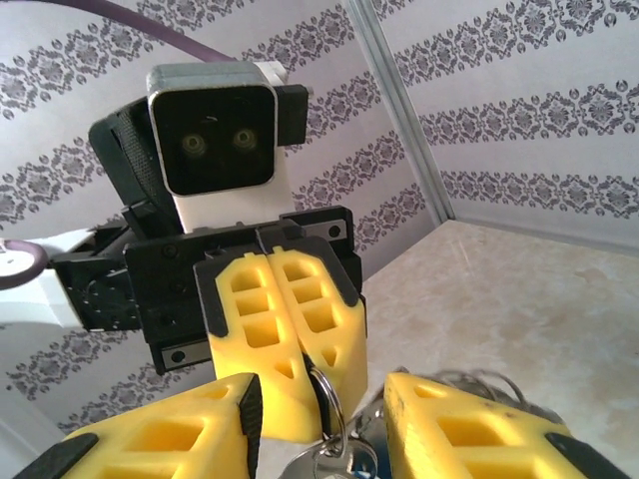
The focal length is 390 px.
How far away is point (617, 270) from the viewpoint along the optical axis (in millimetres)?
539

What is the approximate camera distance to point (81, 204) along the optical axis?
2.179 feet

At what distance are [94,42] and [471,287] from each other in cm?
73.5

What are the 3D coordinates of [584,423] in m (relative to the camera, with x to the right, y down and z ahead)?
(0.269, 0.183, 0.394)

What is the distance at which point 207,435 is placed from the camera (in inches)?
2.53

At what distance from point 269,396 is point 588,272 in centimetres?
60.4

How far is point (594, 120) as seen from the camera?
526mm

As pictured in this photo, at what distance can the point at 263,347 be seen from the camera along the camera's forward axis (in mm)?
116

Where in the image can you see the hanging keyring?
(326, 392)

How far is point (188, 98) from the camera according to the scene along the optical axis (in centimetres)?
13.4

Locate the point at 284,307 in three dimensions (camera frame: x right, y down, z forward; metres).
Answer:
(-0.012, 0.021, 0.129)

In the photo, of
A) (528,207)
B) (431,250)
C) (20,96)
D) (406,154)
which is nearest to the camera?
(20,96)

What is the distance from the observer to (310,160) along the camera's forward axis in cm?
80.3

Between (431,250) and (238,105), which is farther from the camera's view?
(431,250)

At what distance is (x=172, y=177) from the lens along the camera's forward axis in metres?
0.156

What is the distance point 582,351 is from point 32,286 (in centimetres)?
55.1

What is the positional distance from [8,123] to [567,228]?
3.032 feet

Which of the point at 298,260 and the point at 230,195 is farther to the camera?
the point at 230,195
